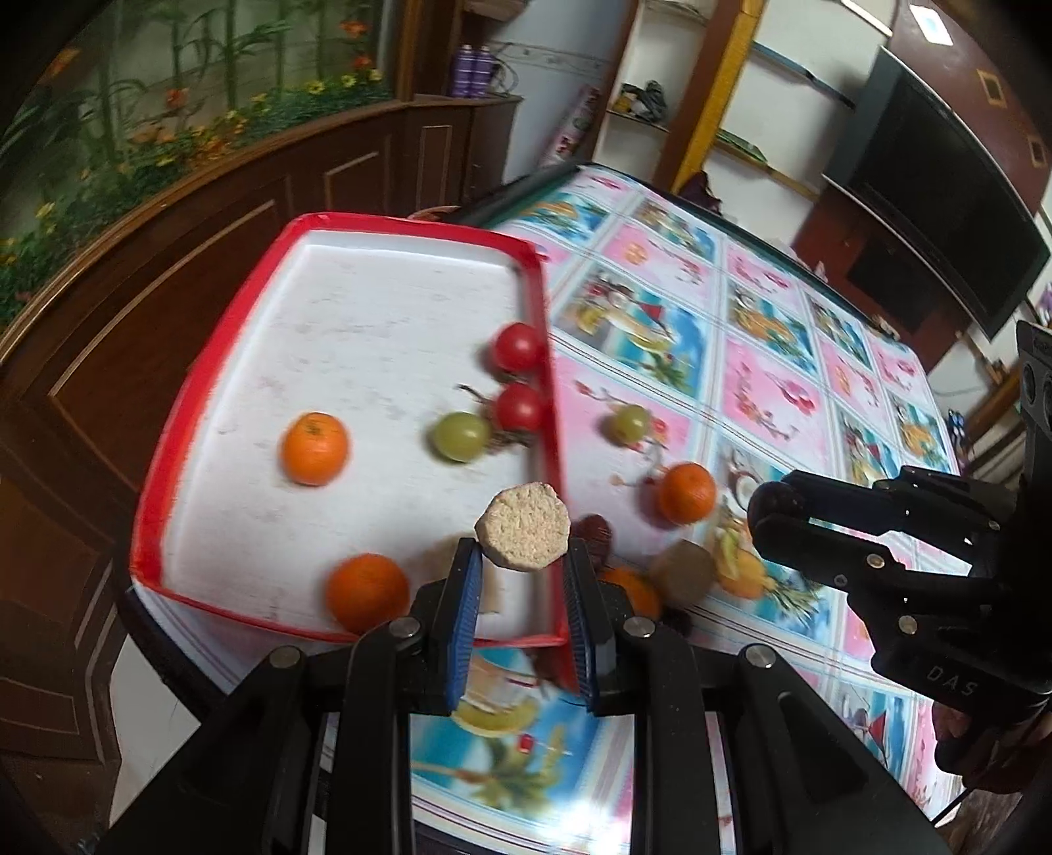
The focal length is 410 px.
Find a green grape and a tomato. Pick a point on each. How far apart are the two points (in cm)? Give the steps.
Green grape: pixel (458, 437), depth ≈ 19.5 cm
Tomato: pixel (517, 348), depth ≈ 23.1 cm
Difference across the image ≈ 5.9 cm
Depth difference = 23.1 - 19.5 = 3.6 cm
Distance = √(difference across the image² + depth difference²) = √(5.9² + 3.6²) = 6.9 cm
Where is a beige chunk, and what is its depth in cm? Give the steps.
Location: (524, 529)
Edges: (481, 543), (568, 514)
Apparent span = √((568 - 481)² + (543 - 514)²) = 92 px
Actual span ≈ 2.7 cm
Distance from the camera = focal length × actual span / apparent span = 410 × 2.7 / 92 = 12.0 cm
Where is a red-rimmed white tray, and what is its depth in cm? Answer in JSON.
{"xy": [359, 319], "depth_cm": 24.5}
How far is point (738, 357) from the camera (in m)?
0.33
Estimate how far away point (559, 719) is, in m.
0.15
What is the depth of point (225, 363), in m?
0.19
